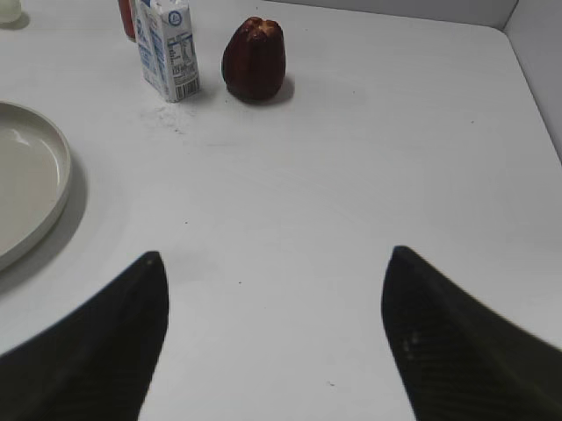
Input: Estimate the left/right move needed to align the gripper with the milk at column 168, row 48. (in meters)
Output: 0.108 meters left.
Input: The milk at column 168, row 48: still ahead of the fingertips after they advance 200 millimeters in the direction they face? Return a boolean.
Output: True
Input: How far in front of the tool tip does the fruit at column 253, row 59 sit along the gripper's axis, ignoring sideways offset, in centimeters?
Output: 38.0 centimeters.
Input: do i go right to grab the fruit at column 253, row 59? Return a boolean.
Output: False
